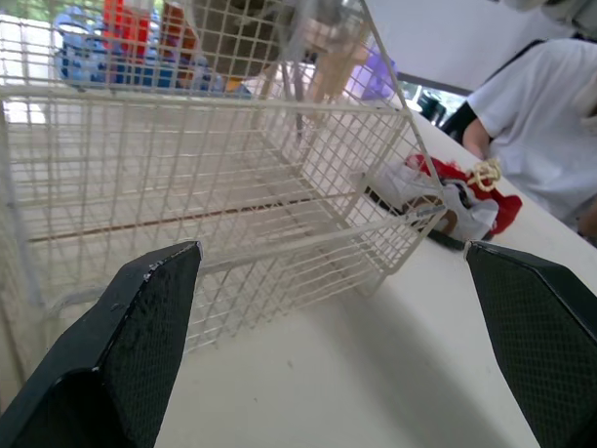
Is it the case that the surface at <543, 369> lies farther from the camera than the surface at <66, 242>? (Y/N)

N

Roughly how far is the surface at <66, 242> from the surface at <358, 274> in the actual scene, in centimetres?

19.9 centimeters

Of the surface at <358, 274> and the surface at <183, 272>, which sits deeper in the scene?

the surface at <358, 274>

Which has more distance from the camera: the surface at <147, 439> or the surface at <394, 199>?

the surface at <394, 199>

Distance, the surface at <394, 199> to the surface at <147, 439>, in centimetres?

35.4 centimeters

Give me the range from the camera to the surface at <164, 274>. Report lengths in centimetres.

7.8 centimeters

